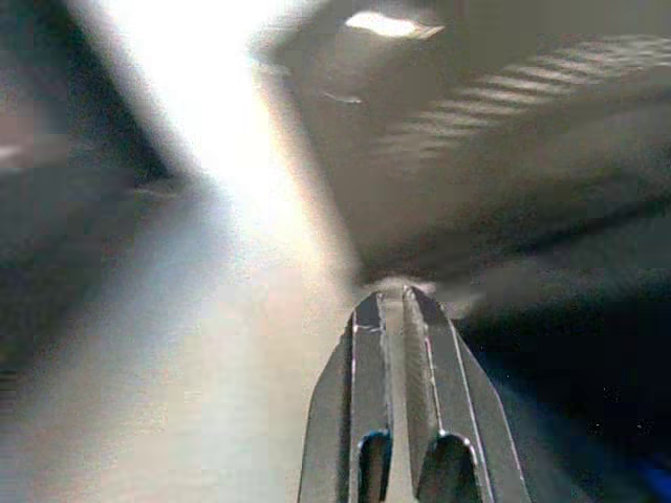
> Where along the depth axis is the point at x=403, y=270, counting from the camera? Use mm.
453
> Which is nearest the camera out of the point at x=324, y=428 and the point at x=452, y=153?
point at x=324, y=428
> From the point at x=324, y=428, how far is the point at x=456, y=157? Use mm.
383
